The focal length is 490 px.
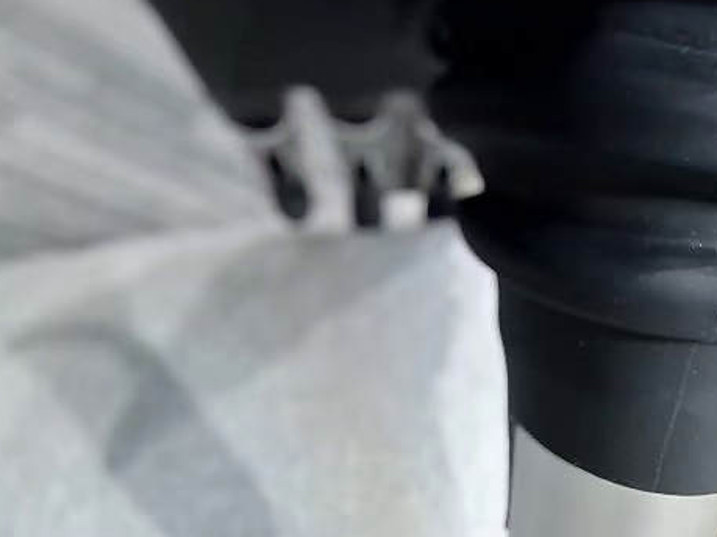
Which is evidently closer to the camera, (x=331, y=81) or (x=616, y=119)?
(x=616, y=119)

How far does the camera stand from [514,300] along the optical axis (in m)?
0.079

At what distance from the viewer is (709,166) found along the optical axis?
5.4 centimetres

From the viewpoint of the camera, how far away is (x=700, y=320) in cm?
5.8

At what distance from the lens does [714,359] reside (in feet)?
0.207

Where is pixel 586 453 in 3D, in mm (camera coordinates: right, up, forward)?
(37, -30, 74)

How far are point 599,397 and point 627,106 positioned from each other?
4.2cm

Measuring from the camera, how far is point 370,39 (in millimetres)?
81

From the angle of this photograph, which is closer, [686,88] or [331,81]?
[686,88]

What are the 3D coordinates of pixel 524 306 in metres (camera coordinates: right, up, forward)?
(0.027, -0.006, 0.077)

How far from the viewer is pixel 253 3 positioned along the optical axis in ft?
0.261

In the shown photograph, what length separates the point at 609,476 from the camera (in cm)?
7.2

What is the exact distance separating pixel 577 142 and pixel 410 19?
0.029m

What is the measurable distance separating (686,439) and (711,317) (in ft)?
0.072

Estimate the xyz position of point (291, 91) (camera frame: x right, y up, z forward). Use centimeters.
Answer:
(-1.2, 3.2, 9.7)

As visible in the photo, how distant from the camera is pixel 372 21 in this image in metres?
0.076

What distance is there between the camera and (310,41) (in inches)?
3.38

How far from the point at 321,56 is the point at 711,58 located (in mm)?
59

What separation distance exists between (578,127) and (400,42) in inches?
1.29
